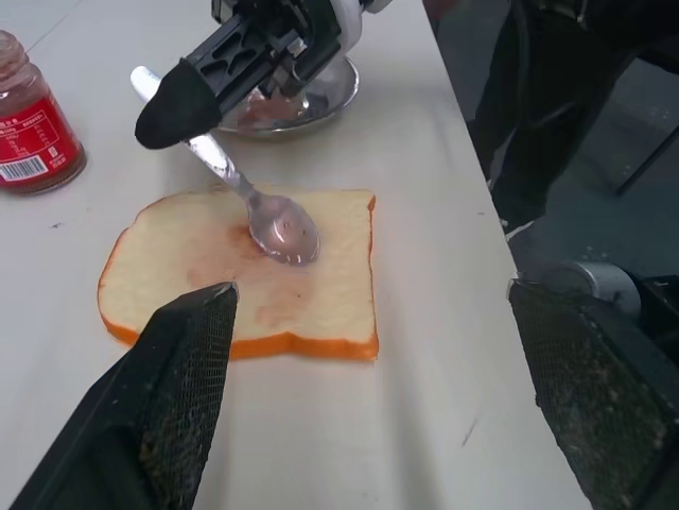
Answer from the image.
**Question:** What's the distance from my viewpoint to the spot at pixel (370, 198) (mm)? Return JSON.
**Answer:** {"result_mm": 246}

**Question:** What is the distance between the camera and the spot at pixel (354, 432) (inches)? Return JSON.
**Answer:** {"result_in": 6.7}

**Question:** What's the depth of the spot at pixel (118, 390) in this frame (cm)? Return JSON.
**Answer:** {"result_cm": 6.0}

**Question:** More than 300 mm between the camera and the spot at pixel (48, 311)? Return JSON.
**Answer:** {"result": false}

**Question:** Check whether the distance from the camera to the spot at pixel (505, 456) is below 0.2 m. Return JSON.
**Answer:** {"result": true}

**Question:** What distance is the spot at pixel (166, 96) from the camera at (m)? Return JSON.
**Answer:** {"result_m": 0.180}

